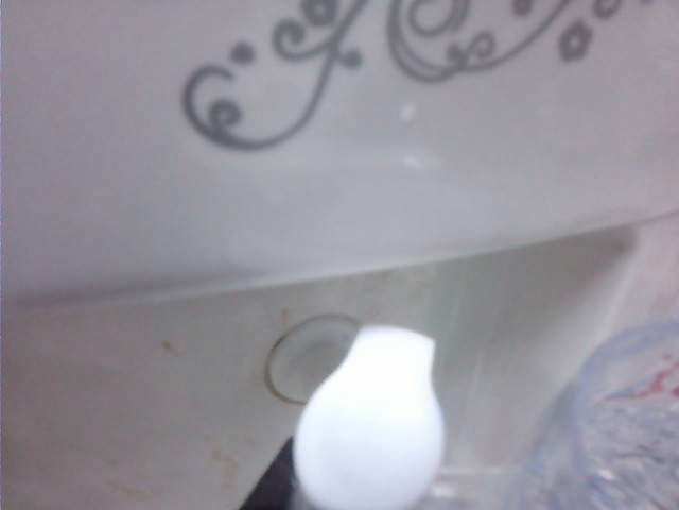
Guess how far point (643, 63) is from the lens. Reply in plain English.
Roughly 3.3 inches from the viewpoint.
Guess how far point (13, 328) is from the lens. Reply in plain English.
Roughly 4.1 inches from the viewpoint.
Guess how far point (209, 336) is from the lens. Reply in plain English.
Roughly 4.9 inches from the viewpoint.
